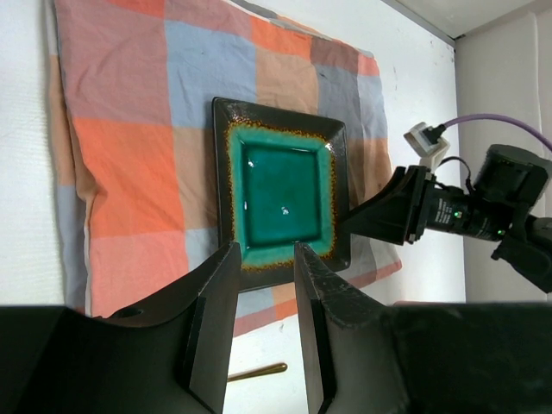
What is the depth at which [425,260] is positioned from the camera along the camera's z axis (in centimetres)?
65.9

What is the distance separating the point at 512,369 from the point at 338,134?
46.1 cm

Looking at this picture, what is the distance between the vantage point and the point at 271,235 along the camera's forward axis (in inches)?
15.77

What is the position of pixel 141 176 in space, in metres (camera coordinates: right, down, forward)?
(-0.123, -0.032, 0.304)

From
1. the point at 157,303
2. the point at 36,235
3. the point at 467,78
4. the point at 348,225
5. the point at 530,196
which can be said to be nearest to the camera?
the point at 157,303

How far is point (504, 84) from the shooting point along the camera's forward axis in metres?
0.756

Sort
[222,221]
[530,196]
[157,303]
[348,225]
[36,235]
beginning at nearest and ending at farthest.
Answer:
[157,303] < [36,235] < [222,221] < [530,196] < [348,225]

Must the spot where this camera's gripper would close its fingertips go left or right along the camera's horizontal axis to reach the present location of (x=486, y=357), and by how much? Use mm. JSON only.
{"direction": "right", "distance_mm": 25}

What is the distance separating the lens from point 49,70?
26.8 cm

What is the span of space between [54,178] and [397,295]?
20.93 inches

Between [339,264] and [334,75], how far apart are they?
10.48 inches

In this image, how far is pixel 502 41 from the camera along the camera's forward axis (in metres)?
0.757

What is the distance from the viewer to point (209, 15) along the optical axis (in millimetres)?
347

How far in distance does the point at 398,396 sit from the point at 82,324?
0.036 metres

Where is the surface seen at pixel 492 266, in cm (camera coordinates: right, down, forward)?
(49.8, 12.6, 77.9)

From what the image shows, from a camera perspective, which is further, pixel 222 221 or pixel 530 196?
pixel 530 196

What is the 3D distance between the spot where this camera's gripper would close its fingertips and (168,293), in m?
0.065

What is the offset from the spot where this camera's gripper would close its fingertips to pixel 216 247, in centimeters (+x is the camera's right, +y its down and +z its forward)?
(-5.9, 2.1, 20.7)

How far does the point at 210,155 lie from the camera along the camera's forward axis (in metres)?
0.352

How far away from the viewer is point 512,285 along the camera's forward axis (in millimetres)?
750

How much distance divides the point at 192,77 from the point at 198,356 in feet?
1.037

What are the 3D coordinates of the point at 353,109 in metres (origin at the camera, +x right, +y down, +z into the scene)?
(0.112, -0.152, 0.503)

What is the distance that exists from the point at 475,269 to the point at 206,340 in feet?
2.868

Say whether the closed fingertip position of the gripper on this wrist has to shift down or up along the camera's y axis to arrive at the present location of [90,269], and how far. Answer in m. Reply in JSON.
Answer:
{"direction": "down", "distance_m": 0.030}

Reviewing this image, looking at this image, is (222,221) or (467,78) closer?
(222,221)

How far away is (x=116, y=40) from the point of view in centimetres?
29.0

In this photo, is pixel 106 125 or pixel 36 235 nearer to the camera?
pixel 36 235
